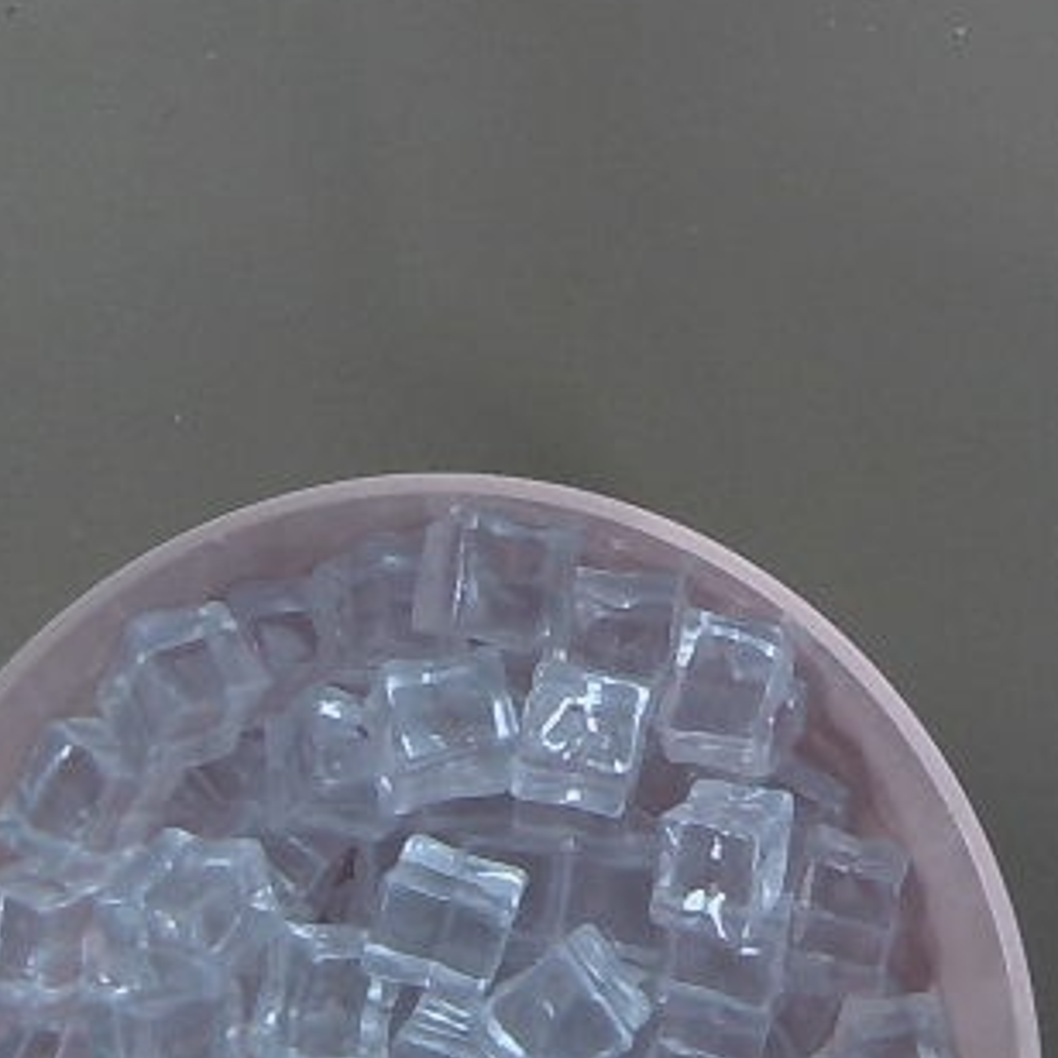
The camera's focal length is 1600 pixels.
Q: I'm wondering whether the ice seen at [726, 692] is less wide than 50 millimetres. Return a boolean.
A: True
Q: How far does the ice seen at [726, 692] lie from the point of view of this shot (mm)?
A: Looks like 293 millimetres.
